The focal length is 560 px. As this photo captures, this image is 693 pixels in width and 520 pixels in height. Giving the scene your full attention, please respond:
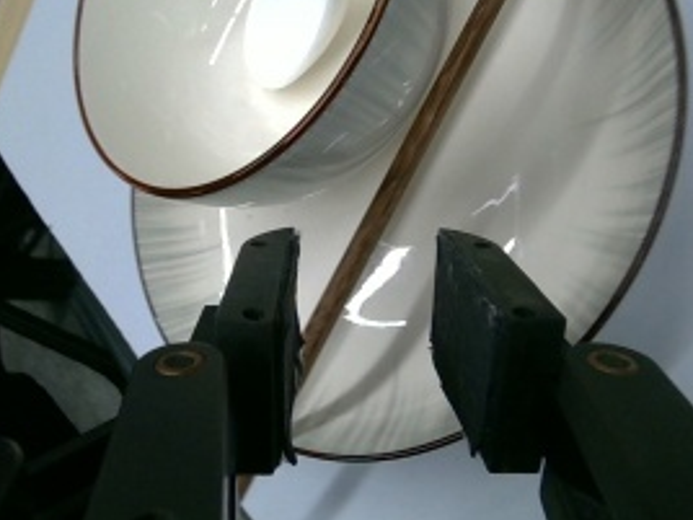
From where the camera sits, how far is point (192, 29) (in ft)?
0.603

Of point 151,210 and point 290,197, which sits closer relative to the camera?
point 290,197

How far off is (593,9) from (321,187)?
81mm

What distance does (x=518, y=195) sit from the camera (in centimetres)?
15.6

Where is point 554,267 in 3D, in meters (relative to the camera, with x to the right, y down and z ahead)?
(0.053, 0.002, 0.146)

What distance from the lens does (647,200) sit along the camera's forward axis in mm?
121

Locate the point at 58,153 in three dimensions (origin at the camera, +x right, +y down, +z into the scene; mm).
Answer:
(-156, -57, 299)

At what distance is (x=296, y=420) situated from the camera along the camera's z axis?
0.573ft

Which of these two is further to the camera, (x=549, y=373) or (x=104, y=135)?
(x=104, y=135)

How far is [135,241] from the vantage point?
210mm

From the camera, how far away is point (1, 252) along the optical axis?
4.184 ft

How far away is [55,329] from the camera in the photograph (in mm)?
1215

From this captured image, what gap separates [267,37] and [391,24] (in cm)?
8.5

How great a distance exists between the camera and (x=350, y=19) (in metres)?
0.168

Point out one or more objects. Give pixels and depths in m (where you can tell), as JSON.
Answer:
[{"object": "plate", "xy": [583, 200], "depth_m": 0.144}, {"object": "chopstick", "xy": [404, 161]}]

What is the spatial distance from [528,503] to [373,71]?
0.391 feet

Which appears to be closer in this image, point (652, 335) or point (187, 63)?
point (652, 335)

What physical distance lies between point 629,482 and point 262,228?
0.561 feet
